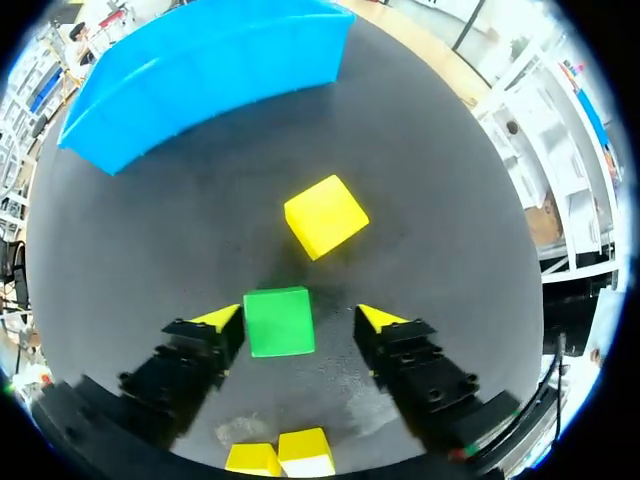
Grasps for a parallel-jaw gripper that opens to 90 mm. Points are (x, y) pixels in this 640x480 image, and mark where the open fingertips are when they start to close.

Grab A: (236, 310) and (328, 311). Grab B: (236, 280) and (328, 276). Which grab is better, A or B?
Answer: A

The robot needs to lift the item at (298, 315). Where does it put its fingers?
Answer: [[235, 317], [331, 313]]

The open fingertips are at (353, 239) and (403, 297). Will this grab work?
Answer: No

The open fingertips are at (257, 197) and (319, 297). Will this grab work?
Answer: No

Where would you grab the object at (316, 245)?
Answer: [[282, 250], [359, 198]]

